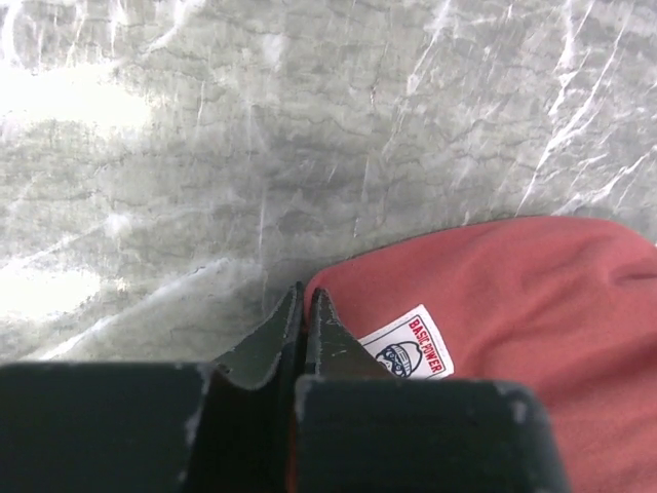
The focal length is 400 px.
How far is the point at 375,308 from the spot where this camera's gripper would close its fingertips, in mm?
25

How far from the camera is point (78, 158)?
11.9 centimetres

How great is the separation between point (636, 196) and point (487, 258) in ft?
0.384

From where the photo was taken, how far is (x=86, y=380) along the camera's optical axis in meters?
0.033

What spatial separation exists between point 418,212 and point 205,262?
0.281ft

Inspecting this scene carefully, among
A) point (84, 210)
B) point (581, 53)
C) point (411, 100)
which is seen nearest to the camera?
point (84, 210)

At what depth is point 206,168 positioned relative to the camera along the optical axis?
0.434 feet

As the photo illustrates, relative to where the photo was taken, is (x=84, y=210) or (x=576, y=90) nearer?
(x=84, y=210)

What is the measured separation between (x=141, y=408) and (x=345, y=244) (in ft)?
0.418

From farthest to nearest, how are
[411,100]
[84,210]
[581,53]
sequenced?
[581,53]
[411,100]
[84,210]

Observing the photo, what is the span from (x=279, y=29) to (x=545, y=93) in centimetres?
12.0

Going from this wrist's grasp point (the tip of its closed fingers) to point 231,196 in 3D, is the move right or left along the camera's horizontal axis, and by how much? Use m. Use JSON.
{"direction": "left", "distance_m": 0.027}

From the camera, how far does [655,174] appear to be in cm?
21.2

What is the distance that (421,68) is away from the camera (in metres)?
0.151

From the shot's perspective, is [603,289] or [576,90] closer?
[603,289]

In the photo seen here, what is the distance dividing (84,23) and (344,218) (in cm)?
10.0

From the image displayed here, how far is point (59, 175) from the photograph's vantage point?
0.387 feet

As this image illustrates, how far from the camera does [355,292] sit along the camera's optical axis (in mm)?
154

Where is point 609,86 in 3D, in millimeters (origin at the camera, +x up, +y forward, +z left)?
(76, 187, -133)

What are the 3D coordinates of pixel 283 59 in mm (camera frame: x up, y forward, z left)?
(63, 133, 14)

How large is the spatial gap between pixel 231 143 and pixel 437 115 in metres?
0.081

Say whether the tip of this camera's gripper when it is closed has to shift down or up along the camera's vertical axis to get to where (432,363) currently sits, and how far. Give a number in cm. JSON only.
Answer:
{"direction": "down", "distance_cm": 2.6}

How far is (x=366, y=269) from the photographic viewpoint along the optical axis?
0.156 m

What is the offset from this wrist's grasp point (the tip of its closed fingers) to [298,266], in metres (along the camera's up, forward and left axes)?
(0.011, 0.002, 0.005)

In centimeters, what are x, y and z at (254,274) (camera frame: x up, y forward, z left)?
(-0.9, 14.6, 2.6)

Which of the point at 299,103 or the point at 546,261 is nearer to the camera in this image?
the point at 299,103

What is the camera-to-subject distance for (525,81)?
169 mm
